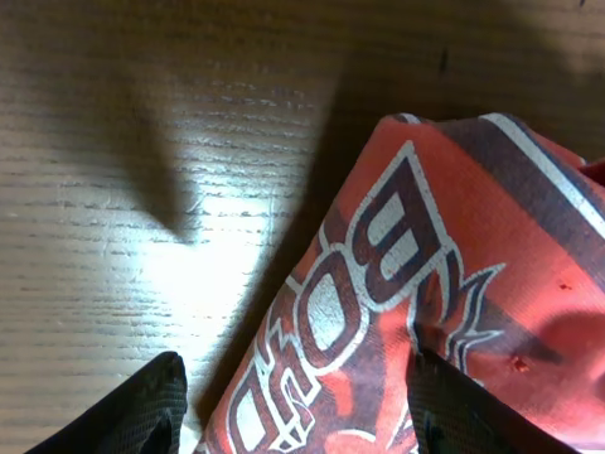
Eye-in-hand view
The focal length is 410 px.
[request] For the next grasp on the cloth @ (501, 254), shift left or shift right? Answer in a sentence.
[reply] The lateral correction needed for the cloth @ (501, 254) is to the right.
